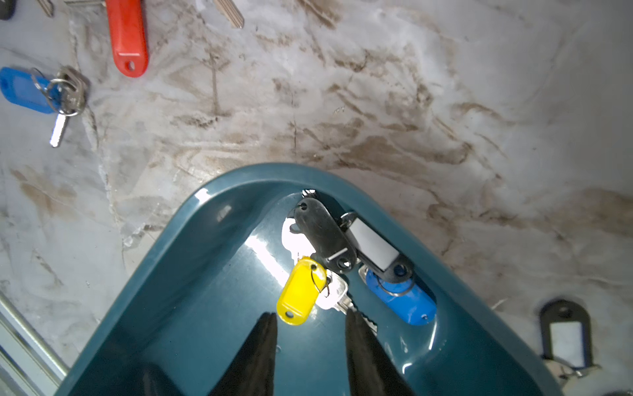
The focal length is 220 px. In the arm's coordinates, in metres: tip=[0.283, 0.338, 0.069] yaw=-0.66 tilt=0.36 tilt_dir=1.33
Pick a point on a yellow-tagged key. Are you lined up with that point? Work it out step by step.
Yellow-tagged key: at (306, 281)
Going straight down, the gripper lands at: (323, 277)
Error right in the picture ≈ -0.010 m
Error up in the picture ≈ -0.002 m
Picture right, in the arm's axes = (cos(yaw), sin(yaw)) = (cos(-0.66), sin(-0.66)) = (0.790, -0.613)
Picture up, in the arm's axes = (-sin(yaw), cos(yaw)) = (0.613, 0.790)
Move = error right × picture right + error up × picture up = -0.010 × (0.790, -0.613) + (-0.002) × (0.613, 0.790) = (-0.009, 0.005) m
Target = tip + move = (0.283, 0.338) + (-0.009, 0.005) = (0.274, 0.343) m
Distance to move = √((-0.009)² + 0.005²) = 0.010 m
Lined up (within 0.02 m)? 0.010 < 0.02, so yes
